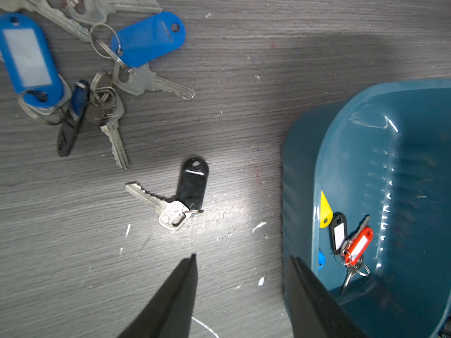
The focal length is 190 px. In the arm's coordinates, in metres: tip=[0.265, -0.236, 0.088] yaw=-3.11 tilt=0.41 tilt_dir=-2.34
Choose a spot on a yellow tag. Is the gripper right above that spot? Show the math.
Yellow tag: pixel (326, 213)
Spot straight below the gripper: (211, 208)
Gap right in the image: about 0.118 m
Gap up in the image: about -0.017 m
Image right, in the arm's axes = (cos(yaw), sin(yaw)) = (cos(-3.11), sin(-3.11)) = (-1.000, -0.032)
Image up, in the arm's axes = (-sin(yaw), cos(yaw)) = (0.032, -1.000)
Move = gap right * image right + gap up * image up = 0.118 * (-1.000, -0.032) + (-0.017) * (0.032, -1.000) = (-0.119, 0.013) m
Goal = tip + move = (0.265, -0.236) + (-0.119, 0.013) = (0.146, -0.223) m
Length of the move = sqrt((-0.119)^2 + 0.013^2) = 0.120 m
Lined up (within 0.02 m)? 0.120 >= 0.02, so no
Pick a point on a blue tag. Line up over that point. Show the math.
Blue tag: pixel (155, 35)
Spot straight below the gripper: (211, 208)
Gap right in the image: about -0.035 m
Gap up in the image: about 0.122 m
Image right, in the arm's axes = (cos(yaw), sin(yaw)) = (cos(-3.11), sin(-3.11)) = (-1.000, -0.032)
Image up, in the arm's axes = (-sin(yaw), cos(yaw)) = (0.032, -1.000)
Move = gap right * image right + gap up * image up = -0.035 * (-1.000, -0.032) + 0.122 * (0.032, -1.000) = (0.039, -0.121) m
Goal = tip + move = (0.265, -0.236) + (0.039, -0.121) = (0.304, -0.357) m
Length of the move = sqrt(0.039^2 + (-0.121)^2) = 0.127 m
Lined up already (within 0.02 m)? 0.127 >= 0.02, so no
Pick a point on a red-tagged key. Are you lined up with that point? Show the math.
Red-tagged key: pixel (356, 249)
Spot straight below the gripper: (211, 208)
Gap right in the image: about 0.164 m
Gap up in the image: about -0.064 m
Image right, in the arm's axes = (cos(yaw), sin(yaw)) = (cos(-3.11), sin(-3.11)) = (-1.000, -0.032)
Image up, in the arm's axes = (-sin(yaw), cos(yaw)) = (0.032, -1.000)
Move = gap right * image right + gap up * image up = 0.164 * (-1.000, -0.032) + (-0.064) * (0.032, -1.000) = (-0.166, 0.059) m
Goal = tip + move = (0.265, -0.236) + (-0.166, 0.059) = (0.099, -0.177) m
Length of the move = sqrt((-0.166)^2 + 0.059^2) = 0.176 m
Lined up (within 0.02 m)? 0.176 >= 0.02, so no
